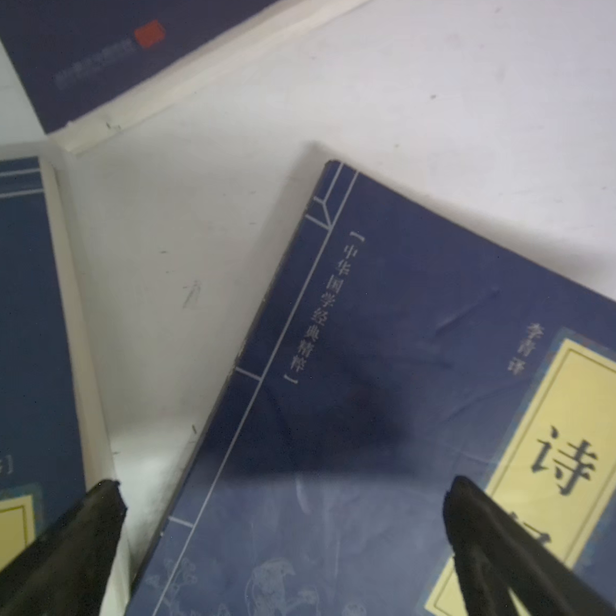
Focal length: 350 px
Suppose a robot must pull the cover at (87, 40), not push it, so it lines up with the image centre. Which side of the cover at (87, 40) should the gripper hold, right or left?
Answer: Right.
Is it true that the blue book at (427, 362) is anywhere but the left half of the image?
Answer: Yes.
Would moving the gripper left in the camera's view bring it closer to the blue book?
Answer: No.
